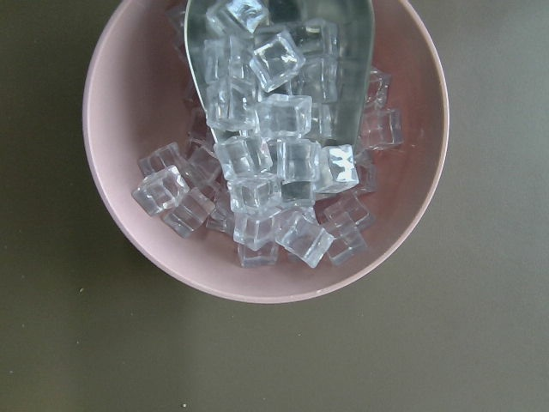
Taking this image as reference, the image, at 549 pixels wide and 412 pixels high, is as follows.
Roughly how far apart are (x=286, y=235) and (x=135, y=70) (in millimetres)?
135

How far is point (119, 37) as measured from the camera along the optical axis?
214mm

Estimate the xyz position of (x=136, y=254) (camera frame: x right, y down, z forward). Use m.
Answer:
(-0.110, 0.040, 0.315)

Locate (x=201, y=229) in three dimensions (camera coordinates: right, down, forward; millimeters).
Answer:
(-51, 17, 271)

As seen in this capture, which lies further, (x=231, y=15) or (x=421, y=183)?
(x=421, y=183)

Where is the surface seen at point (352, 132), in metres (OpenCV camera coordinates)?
(0.044, -0.041, 0.227)

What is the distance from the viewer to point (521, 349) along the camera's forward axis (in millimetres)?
342

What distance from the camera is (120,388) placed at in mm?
323

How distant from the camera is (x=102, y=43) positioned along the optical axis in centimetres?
20.6

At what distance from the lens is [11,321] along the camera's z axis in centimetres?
31.3

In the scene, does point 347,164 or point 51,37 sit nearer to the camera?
point 347,164

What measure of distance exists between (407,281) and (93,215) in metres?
0.26

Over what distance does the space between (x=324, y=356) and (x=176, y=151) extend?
206 millimetres

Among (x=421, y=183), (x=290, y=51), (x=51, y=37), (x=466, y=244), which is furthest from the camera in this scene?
(x=466, y=244)

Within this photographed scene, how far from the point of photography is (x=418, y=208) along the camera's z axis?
228 mm

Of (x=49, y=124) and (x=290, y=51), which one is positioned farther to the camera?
(x=49, y=124)

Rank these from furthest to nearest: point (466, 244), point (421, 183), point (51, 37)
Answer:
point (466, 244) > point (51, 37) > point (421, 183)

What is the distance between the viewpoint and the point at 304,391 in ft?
1.09

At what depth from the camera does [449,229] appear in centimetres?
33.0

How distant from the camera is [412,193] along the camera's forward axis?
0.788 ft

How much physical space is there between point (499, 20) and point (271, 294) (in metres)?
0.29

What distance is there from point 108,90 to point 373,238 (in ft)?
0.58

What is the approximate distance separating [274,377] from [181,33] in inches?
10.66
